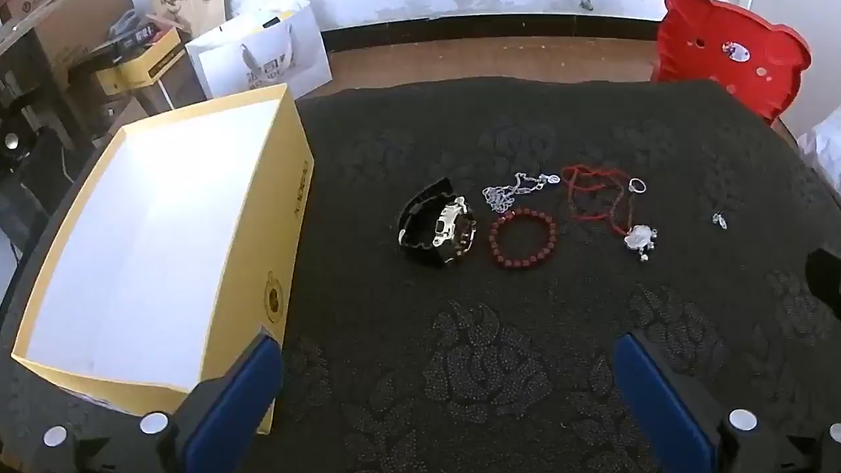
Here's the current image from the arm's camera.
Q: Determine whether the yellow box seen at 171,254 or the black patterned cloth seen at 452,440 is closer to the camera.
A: The black patterned cloth.
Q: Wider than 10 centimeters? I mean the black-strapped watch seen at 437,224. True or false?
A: False.
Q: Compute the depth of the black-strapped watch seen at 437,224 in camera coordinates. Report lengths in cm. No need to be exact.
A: 33 centimeters.
